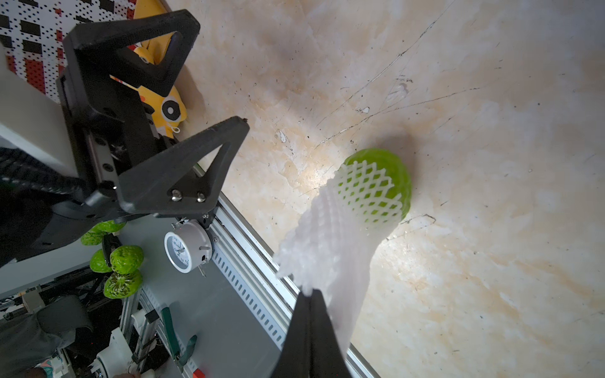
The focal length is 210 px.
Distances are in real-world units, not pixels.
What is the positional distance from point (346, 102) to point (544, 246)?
22.0cm

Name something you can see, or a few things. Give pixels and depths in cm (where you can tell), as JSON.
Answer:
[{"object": "green custard apple", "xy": [397, 183], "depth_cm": 18.6}, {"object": "white foam net", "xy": [330, 235]}]

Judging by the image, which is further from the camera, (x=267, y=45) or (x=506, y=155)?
(x=267, y=45)

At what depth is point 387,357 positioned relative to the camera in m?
0.277

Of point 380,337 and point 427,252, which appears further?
point 380,337

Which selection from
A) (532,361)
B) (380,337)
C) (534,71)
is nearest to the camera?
(534,71)

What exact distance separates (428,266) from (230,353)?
0.460 m

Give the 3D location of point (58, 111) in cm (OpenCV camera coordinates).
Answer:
(-16.1, -4.5, 13.9)

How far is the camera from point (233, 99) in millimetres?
334

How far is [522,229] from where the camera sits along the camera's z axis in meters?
0.187

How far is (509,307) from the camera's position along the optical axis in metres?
0.202

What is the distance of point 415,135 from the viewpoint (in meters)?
0.216

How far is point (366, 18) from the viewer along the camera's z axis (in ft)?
0.721

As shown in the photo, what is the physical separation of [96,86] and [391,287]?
326mm

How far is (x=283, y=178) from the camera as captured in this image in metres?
0.312

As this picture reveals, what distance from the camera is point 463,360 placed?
23.0 centimetres

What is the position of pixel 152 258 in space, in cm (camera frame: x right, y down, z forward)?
(-42.3, 18.8, 58.6)

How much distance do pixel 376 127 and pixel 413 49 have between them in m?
0.074
